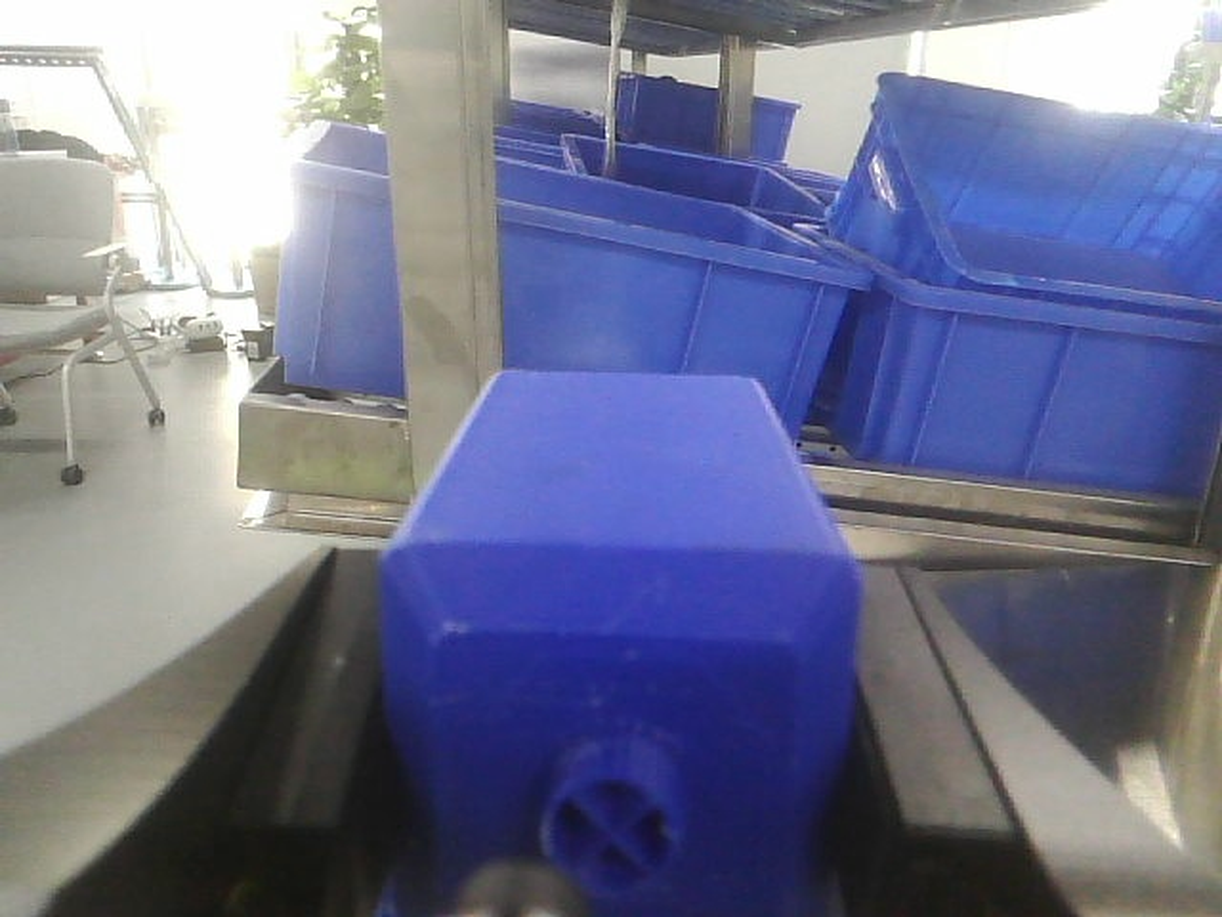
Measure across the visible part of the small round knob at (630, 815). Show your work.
Actual size: about 1.2 cm
Opposite edges: (541, 825), (680, 811)
Size in pixels = sqrt((680 - 541)^2 + (825 - 811)^2) = 140 px
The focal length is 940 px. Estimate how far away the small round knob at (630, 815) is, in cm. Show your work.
Depth = focal length * actual size / size in pixels = 940 * 1.2 / 140 = 8.1 cm
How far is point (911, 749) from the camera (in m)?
0.078
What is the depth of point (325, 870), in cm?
7.3
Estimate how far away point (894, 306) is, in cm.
73.0
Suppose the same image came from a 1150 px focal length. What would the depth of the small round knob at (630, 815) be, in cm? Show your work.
Depth = focal length * actual size / size in pixels = 1150 * 1.2 / 140 = 9.9 cm
